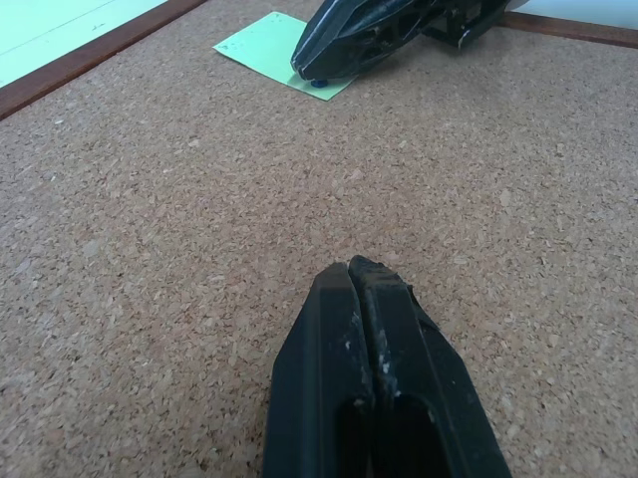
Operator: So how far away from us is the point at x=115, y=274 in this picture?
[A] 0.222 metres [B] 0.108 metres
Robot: B
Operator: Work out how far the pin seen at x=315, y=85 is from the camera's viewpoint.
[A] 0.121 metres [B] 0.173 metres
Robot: B
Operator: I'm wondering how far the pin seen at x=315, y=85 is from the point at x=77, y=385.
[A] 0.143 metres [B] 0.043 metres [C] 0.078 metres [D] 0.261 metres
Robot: A
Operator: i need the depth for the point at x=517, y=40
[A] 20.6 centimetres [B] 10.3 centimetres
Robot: A
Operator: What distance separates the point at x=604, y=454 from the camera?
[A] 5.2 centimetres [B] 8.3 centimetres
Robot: B
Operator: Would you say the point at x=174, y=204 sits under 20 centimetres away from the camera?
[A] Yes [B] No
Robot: A
